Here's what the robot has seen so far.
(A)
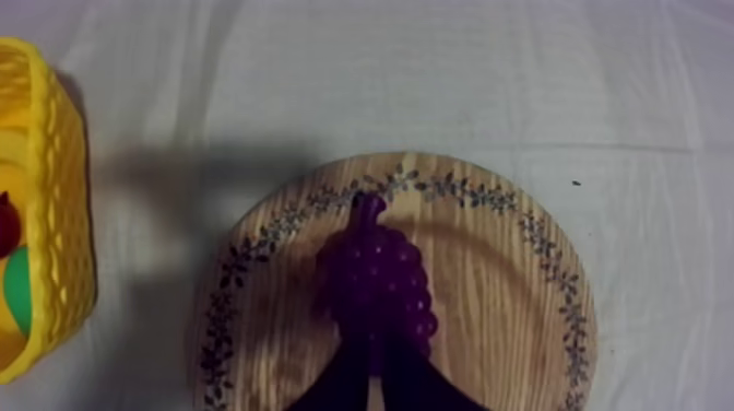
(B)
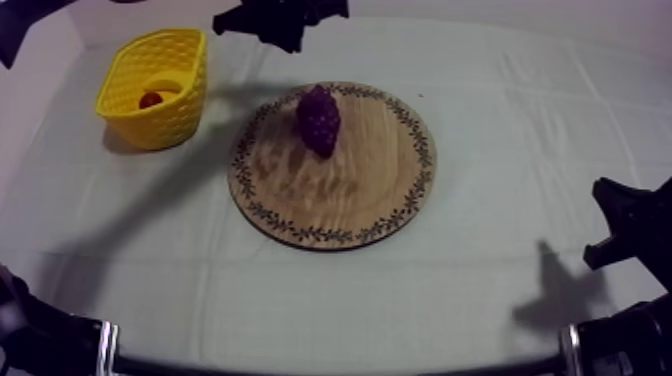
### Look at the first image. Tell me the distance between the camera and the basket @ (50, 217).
approx. 20.8 centimeters

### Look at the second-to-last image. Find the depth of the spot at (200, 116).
approx. 31.1 centimeters

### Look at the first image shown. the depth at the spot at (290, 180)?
approx. 31.2 centimeters

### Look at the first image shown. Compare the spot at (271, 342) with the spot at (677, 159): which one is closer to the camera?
the spot at (271, 342)

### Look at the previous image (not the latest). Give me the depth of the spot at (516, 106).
approx. 33.8 centimeters

